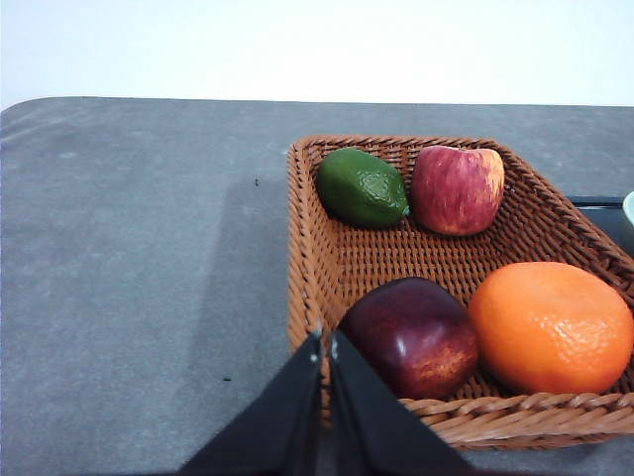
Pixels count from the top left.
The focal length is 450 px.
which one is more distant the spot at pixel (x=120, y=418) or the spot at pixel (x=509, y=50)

The spot at pixel (x=509, y=50)

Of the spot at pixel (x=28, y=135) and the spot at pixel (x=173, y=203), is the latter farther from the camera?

Nope

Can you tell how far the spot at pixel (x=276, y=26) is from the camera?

About 0.635 meters

